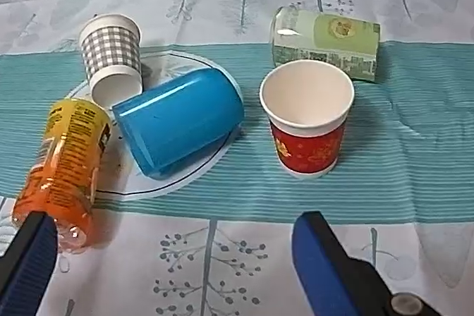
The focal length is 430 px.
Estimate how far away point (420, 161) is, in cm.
32.3
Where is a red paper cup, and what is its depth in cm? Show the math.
Position in the image: (304, 97)
Edge pixels: (286, 168), (316, 61)
Apparent span = √((316 − 286)² + (168 − 61)²) = 111 px
True span ≈ 8.9 cm
Depth = focal length × true span / apparent span = 430 × 8.9 / 111 = 34.5 cm
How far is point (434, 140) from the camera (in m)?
0.334
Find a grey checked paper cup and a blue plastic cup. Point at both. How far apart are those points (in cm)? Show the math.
Grey checked paper cup: pixel (111, 37), depth ≈ 44.3 cm
Blue plastic cup: pixel (194, 110), depth ≈ 35.8 cm
Gap across the image ≈ 11.1 cm
Depth gap = 44.3 − 35.8 = 8.5 cm
Distance = √(gap across the image² + depth gap²) = √(11.1² + 8.5²) = 14.0 cm
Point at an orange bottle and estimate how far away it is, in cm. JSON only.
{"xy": [61, 183], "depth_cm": 32.3}
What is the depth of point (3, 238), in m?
0.361
